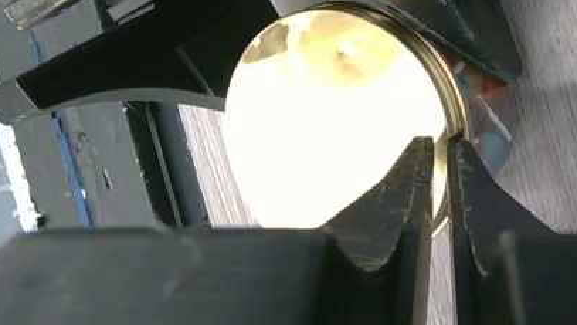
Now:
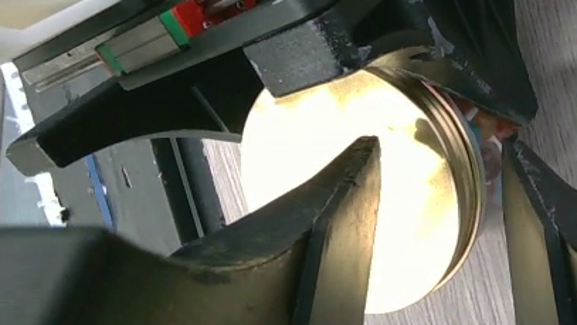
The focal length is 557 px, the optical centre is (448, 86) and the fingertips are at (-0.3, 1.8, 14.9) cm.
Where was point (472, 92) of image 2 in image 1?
[457, 37]
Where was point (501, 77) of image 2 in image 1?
[485, 31]
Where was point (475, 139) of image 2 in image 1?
[463, 91]
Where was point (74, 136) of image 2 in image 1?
[56, 80]
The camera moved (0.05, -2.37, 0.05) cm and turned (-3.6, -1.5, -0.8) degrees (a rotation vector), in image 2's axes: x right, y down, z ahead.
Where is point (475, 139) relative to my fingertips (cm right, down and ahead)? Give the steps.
Match in image 1: (463, 91)
Lens distortion: small
Corrected for the turn = (463, 91) rotated by (3.6, 1.5, 0.8) degrees = (478, 56)
Disparity in y = 56 - 139 = -83 px
Pixels from centre = 56 - 86 = -30 px
Depth = (focal length · move down - pixels from centre · move ahead) / disparity = (557 · (-2.37) - (-30) · 0.05) / (-83) = (-1320.09 - (-1.5)) / (-83) = -1318.59 / (-83) = 15.9 cm
Right of the camera = (x - centre x) · depth / focal length = (475 - 448) · 15.9 / 557 = 0.8 cm
Down from the camera = (y - centre y) · depth / focal length = (139 - 86) · 15.9 / 557 = 1.5 cm
Offset = (right, down, depth) - fingertips = (0.8, 1.5, 15.9) - (-0.3, 1.8, 14.9) = (1.1, -0.3, 1.0) cm
Is that point where the fingertips would close? maybe
